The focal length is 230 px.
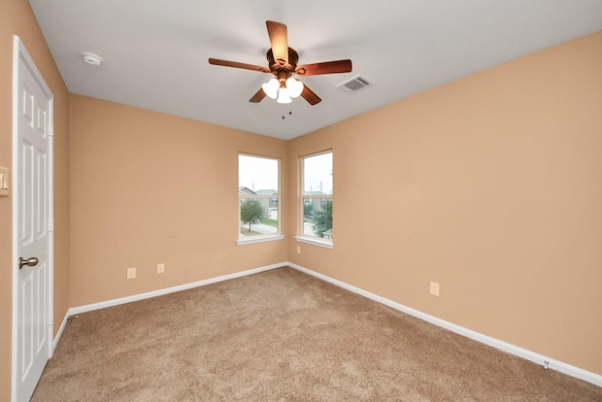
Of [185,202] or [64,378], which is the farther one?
[185,202]

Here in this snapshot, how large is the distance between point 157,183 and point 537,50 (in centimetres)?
408

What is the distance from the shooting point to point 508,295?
1983mm

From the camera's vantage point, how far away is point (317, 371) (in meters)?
1.77

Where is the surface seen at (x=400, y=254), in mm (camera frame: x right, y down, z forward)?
(1175, 636, 2741)

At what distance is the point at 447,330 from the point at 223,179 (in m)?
3.42

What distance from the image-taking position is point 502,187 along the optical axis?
6.60 ft

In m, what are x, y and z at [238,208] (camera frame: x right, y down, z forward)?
(-1.03, 0.12, 3.88)

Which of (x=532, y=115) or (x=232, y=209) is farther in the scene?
(x=232, y=209)

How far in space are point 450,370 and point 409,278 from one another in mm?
982

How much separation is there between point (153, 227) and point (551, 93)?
4253mm

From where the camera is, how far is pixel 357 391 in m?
1.59

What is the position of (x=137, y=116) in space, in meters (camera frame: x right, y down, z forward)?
(-2.05, -1.07, 2.97)

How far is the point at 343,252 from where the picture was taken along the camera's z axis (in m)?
3.44

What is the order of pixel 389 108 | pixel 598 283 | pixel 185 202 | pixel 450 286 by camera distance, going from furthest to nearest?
pixel 185 202, pixel 389 108, pixel 450 286, pixel 598 283

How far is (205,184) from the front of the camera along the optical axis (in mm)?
3528

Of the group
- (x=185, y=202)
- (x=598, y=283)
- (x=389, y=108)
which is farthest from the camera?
(x=185, y=202)

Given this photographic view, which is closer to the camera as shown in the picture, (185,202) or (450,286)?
(450,286)

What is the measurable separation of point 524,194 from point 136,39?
129 inches

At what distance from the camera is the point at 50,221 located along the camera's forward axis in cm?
191

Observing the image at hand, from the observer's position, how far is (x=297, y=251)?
4276 millimetres

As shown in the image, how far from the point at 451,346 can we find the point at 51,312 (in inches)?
134

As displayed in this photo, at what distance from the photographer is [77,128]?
2625 millimetres
